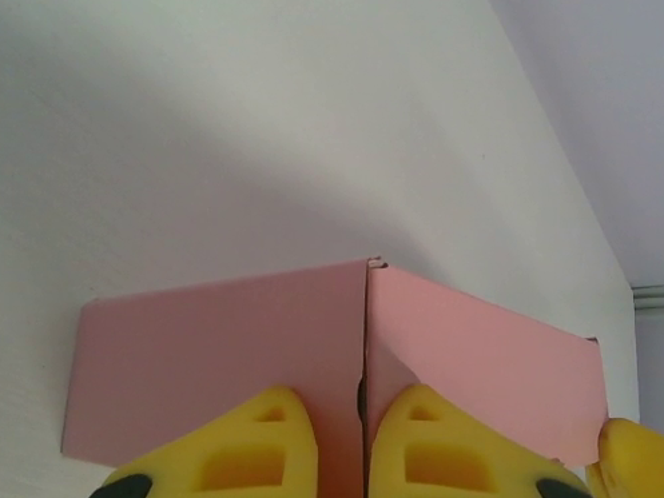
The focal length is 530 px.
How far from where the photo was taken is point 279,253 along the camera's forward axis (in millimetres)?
207

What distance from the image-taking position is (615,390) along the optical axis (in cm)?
60.8

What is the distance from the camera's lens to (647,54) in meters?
0.52

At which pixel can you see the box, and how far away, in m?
(226,362), 0.103 m

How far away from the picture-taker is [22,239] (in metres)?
0.14

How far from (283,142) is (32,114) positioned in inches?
3.85

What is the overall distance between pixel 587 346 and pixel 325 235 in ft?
0.36

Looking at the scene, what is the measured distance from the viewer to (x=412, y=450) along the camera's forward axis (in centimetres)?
7.2

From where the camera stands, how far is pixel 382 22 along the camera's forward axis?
29.2 centimetres

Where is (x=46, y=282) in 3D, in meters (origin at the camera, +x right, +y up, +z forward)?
(-0.076, -0.009, 0.139)

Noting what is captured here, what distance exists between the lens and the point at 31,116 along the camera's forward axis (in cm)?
14.1

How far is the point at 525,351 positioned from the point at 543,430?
24 mm

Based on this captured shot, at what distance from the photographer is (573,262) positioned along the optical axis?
526 millimetres

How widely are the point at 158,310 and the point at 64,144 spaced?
0.06 metres

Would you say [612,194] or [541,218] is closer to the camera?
[541,218]

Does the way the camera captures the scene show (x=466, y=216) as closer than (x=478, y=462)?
No

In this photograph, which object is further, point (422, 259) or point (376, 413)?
point (422, 259)

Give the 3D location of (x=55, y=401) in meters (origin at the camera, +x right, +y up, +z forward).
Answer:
(-0.072, -0.039, 0.138)
